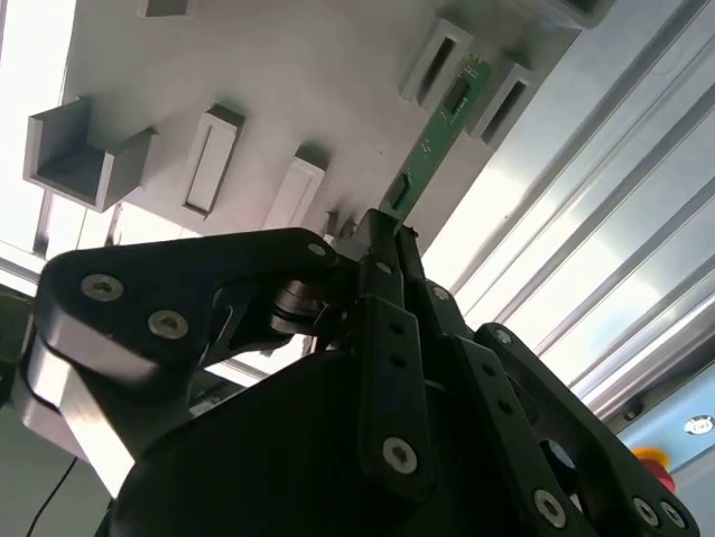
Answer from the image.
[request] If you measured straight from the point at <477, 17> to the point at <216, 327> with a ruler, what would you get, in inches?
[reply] About 7.0 inches.
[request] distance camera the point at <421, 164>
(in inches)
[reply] Around 6.5 inches.
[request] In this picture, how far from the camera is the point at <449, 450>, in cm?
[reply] Estimated at 8.1 centimeters.
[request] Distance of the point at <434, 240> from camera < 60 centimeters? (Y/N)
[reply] Y
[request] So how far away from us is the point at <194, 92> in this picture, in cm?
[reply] Around 21.5 centimeters.
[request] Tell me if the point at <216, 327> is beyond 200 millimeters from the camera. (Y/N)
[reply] N
